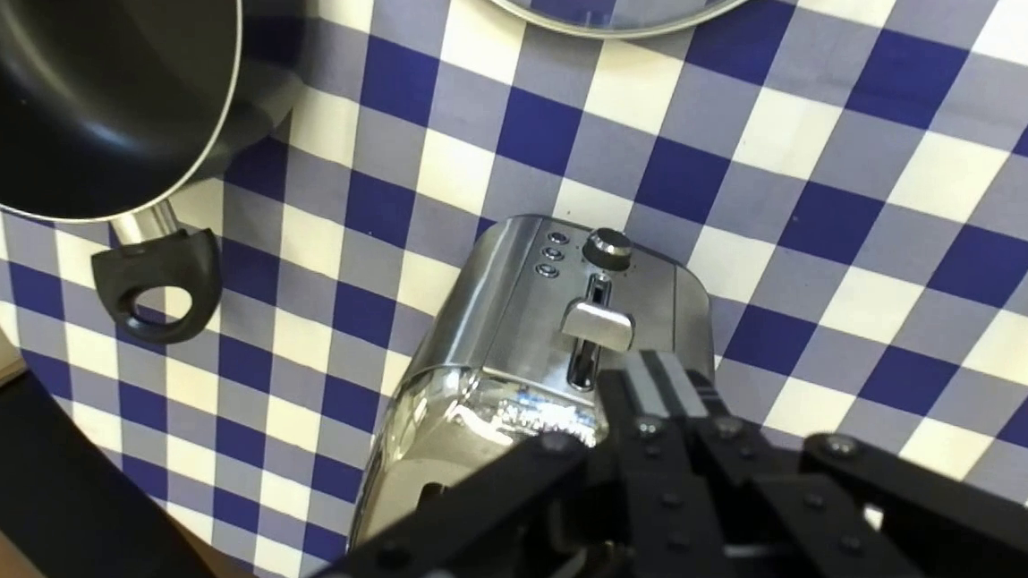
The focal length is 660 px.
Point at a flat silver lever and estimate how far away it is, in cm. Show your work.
Position in the image: (598, 324)
Edges: (565, 315), (632, 336)
Apparent size = sqrt((632 - 565)**2 + (336 - 315)**2) = 70 px
Actual size ~ 2.9 cm
Depth = focal length * actual size / apparent size = 660 * 2.9 / 70 = 27.3 cm
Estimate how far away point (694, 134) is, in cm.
36.7
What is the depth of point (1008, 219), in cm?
35.3
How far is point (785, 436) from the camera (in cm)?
44.3
